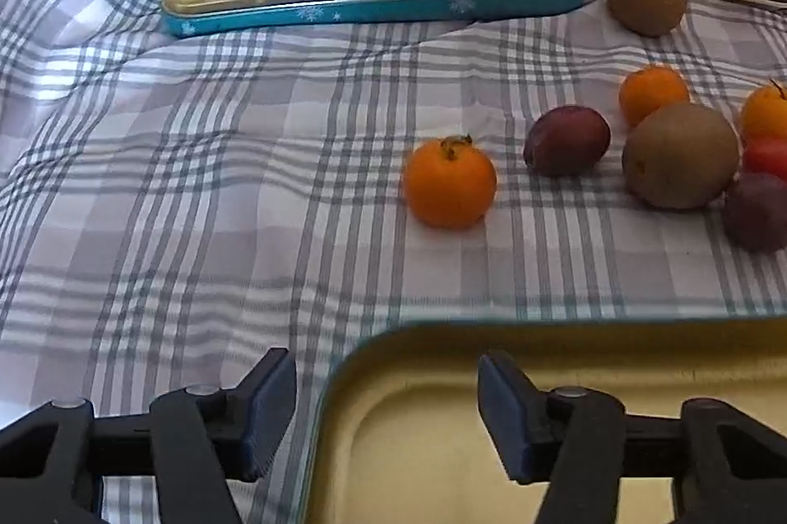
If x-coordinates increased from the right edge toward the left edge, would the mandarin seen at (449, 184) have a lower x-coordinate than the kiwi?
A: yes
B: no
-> B
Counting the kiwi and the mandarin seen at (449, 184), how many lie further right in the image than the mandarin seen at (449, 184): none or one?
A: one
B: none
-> A
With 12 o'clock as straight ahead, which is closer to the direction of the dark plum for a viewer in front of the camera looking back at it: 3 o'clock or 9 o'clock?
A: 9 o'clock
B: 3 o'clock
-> A
